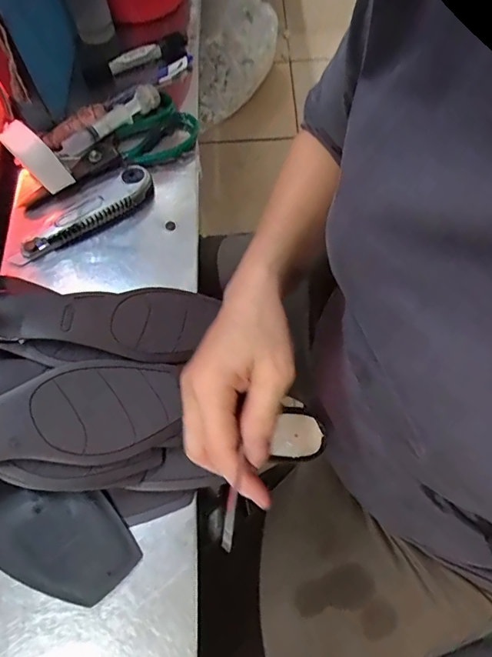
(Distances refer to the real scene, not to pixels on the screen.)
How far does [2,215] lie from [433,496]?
0.520 metres

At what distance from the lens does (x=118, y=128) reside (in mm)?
528

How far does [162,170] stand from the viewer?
0.523 meters

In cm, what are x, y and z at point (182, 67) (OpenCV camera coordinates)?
(-8.0, -32.9, 59.1)

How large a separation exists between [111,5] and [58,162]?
0.250 meters

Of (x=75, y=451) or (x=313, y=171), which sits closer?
(x=75, y=451)

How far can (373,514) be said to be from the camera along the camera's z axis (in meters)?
0.432

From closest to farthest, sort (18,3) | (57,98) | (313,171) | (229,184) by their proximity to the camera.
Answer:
(313,171) → (18,3) → (57,98) → (229,184)

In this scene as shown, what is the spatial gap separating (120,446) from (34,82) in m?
0.381

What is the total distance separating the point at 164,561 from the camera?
0.356m

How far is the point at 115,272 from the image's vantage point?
46.0 centimetres

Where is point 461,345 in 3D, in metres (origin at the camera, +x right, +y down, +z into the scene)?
(0.103, 0.008, 0.224)

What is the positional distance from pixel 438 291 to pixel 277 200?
19.7cm

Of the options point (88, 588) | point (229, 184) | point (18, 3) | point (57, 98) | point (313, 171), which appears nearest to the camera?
point (88, 588)

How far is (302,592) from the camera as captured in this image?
41.5 cm

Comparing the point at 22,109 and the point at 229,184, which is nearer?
the point at 22,109

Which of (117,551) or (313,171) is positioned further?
(313,171)

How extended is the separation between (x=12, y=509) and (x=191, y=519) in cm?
13.6

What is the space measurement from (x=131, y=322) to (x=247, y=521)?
288 millimetres

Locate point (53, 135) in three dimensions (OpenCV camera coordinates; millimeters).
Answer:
(-211, -212, 516)

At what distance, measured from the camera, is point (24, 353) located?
1.207 feet

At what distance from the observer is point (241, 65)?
1.620 m

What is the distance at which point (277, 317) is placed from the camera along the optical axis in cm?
30.5
